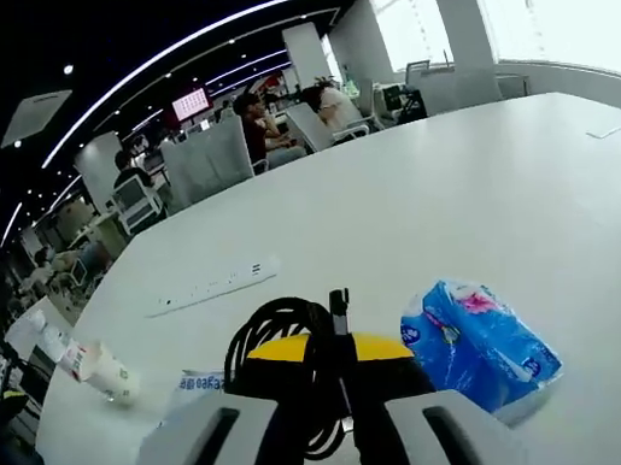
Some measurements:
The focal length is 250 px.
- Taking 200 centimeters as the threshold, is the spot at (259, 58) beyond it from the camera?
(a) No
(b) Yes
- (b) Yes
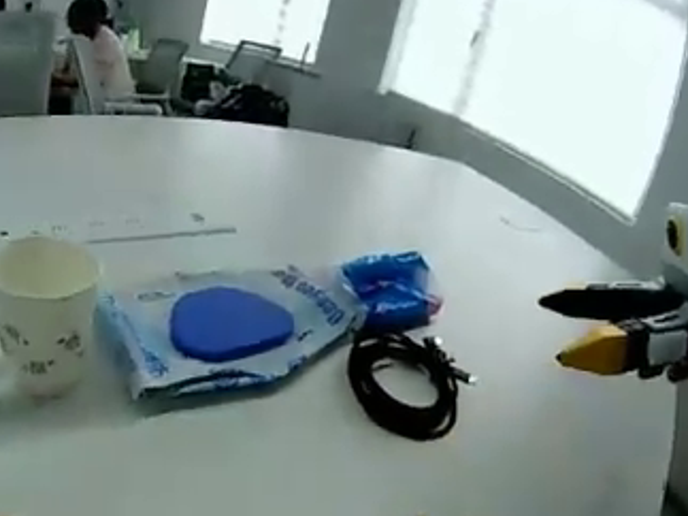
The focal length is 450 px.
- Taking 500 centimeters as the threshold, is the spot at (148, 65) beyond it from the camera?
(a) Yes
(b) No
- (b) No
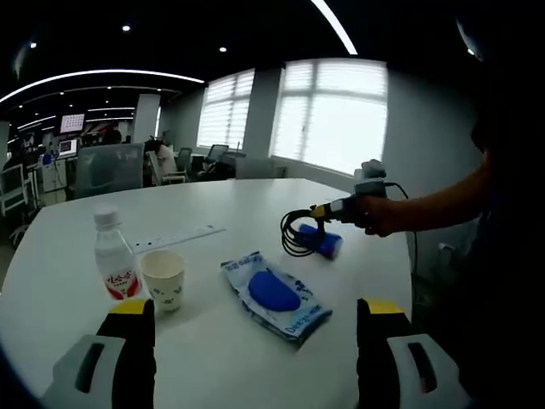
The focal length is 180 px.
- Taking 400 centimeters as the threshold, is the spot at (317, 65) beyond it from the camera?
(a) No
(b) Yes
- (a) No
